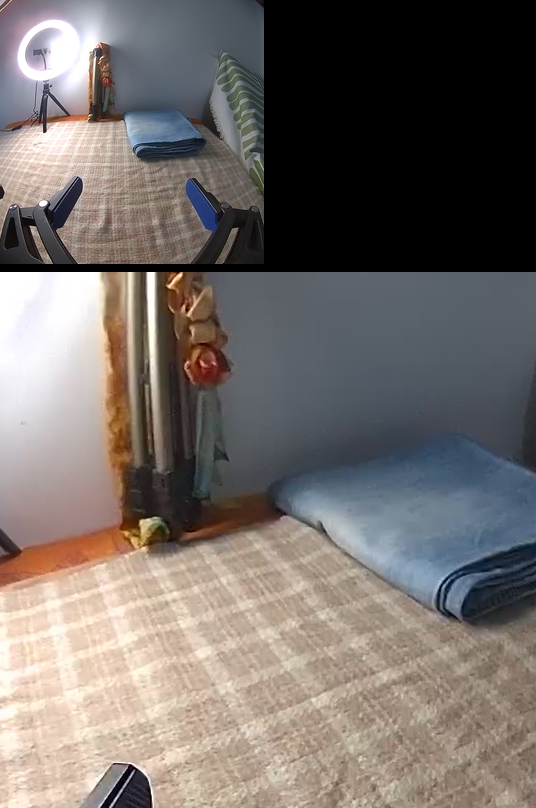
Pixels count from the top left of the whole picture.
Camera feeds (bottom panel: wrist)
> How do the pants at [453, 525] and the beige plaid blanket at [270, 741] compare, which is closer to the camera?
the beige plaid blanket
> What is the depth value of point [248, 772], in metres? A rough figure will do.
0.26 metres
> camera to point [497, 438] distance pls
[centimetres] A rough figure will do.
71 centimetres
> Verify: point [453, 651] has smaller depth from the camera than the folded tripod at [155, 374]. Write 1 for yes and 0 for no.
1
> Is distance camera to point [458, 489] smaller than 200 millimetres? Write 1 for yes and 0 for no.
0
